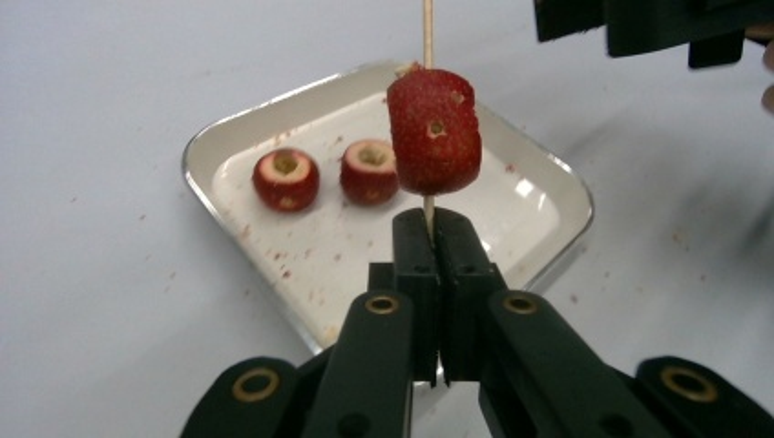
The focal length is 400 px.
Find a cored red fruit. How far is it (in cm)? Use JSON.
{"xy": [431, 99], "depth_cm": 8.3}
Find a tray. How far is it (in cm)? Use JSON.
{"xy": [311, 249], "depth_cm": 17.0}
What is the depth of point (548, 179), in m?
0.204
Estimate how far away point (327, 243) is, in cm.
17.2
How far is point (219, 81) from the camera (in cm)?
23.6
